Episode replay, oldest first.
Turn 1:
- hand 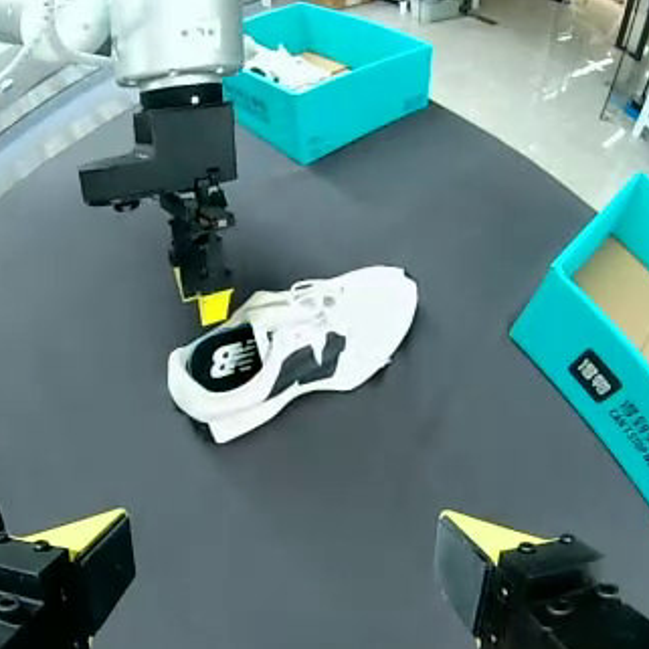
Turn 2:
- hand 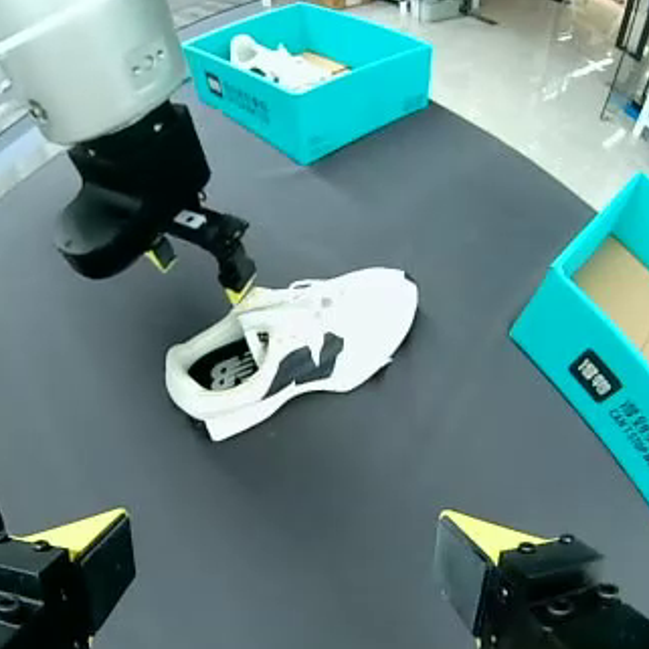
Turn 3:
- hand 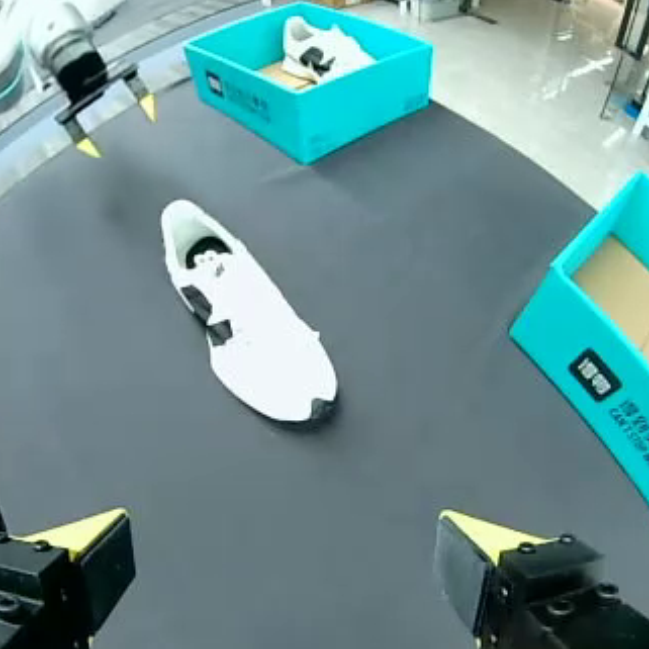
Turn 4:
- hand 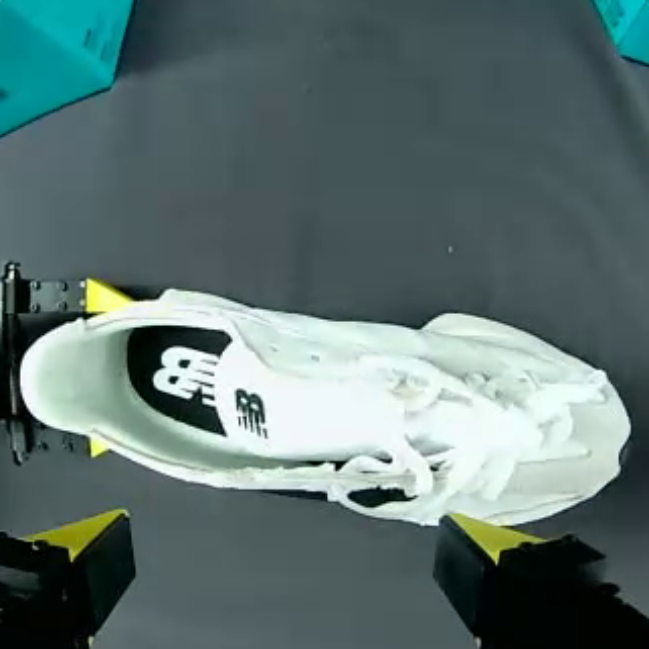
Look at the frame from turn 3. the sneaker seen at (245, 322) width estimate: 96 mm
